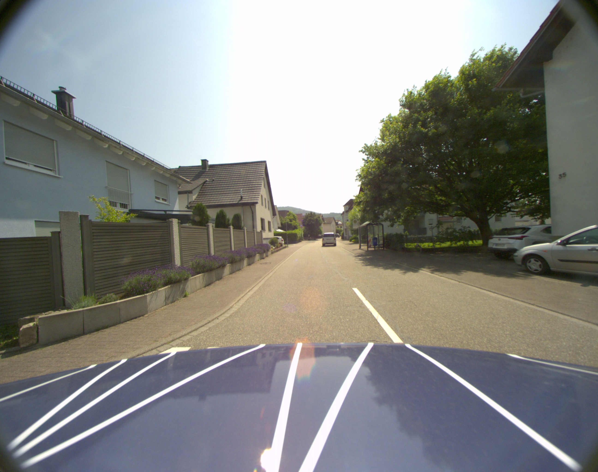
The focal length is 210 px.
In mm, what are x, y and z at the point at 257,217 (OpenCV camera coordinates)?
(-3804, -1897, 18887)

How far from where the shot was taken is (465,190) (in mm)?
12065

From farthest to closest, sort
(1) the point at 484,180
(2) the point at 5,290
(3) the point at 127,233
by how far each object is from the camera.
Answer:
(1) the point at 484,180 → (3) the point at 127,233 → (2) the point at 5,290

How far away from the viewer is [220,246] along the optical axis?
9.49 meters

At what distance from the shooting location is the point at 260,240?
1703 centimetres

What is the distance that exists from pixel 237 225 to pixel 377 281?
892cm

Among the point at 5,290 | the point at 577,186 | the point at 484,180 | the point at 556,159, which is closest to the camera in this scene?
the point at 5,290

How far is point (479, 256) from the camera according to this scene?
12.1m

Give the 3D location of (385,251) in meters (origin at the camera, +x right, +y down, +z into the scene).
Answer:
(6.89, 1.08, 16.88)

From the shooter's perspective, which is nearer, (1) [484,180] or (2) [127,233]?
(2) [127,233]

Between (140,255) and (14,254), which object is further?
(140,255)

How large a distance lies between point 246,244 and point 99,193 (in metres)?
7.16

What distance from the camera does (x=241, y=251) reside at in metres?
11.9

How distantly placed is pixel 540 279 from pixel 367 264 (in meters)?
6.12

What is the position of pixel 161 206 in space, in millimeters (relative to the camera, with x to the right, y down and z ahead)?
(-8708, -2001, 13175)

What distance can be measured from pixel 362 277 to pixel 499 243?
6.29 m

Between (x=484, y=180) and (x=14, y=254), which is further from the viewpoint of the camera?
(x=484, y=180)

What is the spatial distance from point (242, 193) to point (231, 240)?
31.5 feet

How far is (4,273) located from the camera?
12.1 feet

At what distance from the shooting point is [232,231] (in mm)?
11064

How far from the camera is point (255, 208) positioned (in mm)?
18500

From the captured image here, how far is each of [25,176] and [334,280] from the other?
1053cm

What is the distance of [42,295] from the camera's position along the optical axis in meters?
3.86
